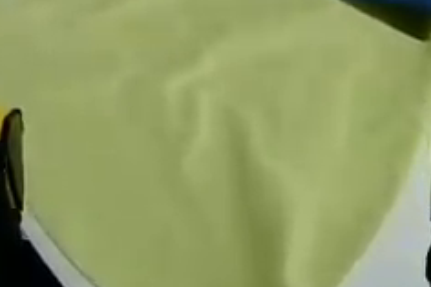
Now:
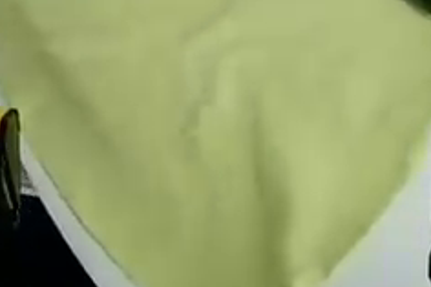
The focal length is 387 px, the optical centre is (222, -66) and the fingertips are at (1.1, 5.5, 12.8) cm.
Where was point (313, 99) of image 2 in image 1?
[296, 124]
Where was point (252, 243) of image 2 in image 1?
[247, 272]
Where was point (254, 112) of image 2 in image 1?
[238, 141]
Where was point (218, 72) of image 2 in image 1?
[198, 102]
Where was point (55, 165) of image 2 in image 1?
[41, 206]
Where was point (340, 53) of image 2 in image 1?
[318, 78]
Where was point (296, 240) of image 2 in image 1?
[291, 267]
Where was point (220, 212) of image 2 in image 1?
[212, 242]
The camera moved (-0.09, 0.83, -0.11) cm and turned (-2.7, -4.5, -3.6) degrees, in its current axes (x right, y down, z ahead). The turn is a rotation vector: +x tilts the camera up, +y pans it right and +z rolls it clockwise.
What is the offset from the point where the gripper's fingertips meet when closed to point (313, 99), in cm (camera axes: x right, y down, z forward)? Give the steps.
Same point in image 1: (296, 124)
Lens distortion: too large to triangulate
Depth by eye ~ 19.0 cm
Right of the camera ~ 4.8 cm
Down from the camera ~ 8.8 cm
From the fingertips = (right, down, depth) - fingertips = (4.8, 8.8, 19.0) - (1.1, 5.5, 12.8) = (3.7, 3.3, 6.2) cm
Between the fingers? no
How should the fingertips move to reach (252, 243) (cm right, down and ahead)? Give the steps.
Same point in image 1: (247, 272)
Lens distortion: too large to triangulate
Depth by eye ~ 13.5 cm
Right of the camera ~ 1.4 cm
Down from the camera ~ 14.1 cm
From the fingertips = (right, down, depth) - fingertips = (1.4, 14.1, 13.5) - (1.1, 5.5, 12.8) = (0.3, 8.6, 0.7) cm
Between the fingers? no
